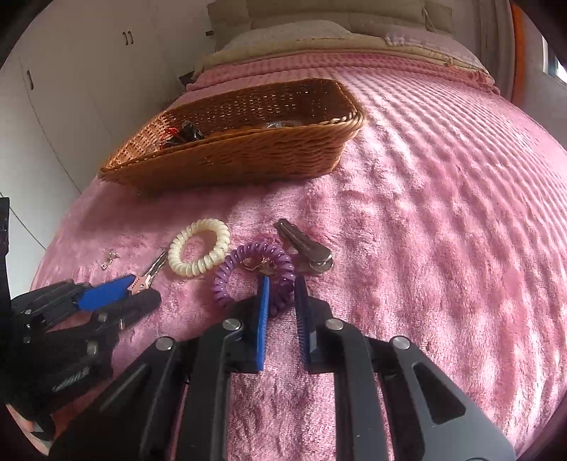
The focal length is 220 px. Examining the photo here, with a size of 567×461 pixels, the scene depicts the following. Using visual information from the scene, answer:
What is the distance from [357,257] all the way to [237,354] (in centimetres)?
9.9

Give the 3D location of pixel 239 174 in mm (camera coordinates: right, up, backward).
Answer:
(-39, 51, -190)

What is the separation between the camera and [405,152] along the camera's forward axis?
0.206 meters

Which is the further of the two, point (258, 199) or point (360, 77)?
point (360, 77)

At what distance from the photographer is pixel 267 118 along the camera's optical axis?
284mm

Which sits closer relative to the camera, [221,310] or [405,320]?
[405,320]

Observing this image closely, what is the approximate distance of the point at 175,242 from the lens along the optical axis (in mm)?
168

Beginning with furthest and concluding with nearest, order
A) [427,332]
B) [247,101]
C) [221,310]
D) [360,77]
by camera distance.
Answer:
[360,77] → [247,101] → [221,310] → [427,332]

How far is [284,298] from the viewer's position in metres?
0.124

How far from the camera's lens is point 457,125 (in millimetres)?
252

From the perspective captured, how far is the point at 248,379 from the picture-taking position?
100mm

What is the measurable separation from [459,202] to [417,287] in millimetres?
104

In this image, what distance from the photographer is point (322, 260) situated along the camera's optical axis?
13.5 centimetres

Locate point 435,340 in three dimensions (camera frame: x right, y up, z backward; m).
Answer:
(0.088, -0.064, -0.092)

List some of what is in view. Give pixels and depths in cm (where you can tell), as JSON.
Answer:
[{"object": "purple spiral hair tie", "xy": [223, 278]}, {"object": "silver clip", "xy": [305, 245], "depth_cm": 14.5}]

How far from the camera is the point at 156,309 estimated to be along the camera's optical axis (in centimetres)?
13.2

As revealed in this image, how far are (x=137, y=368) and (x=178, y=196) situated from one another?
0.643 ft

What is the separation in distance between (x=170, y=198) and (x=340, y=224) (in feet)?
0.590
